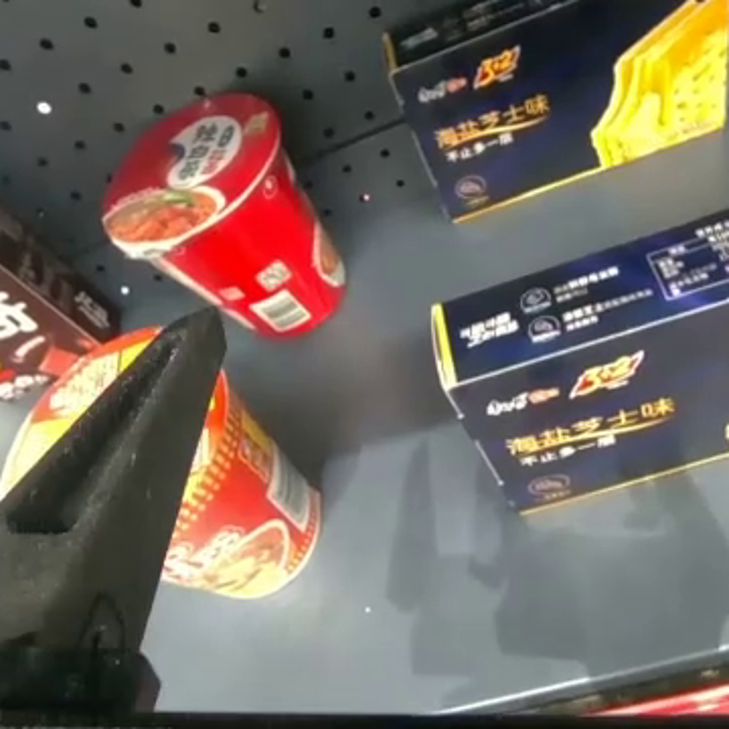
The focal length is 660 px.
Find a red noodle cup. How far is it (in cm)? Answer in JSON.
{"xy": [209, 213], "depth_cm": 29.2}
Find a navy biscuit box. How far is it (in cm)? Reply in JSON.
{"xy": [592, 385], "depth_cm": 21.2}
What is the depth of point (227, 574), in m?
0.27
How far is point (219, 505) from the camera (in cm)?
23.5
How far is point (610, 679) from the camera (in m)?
0.24
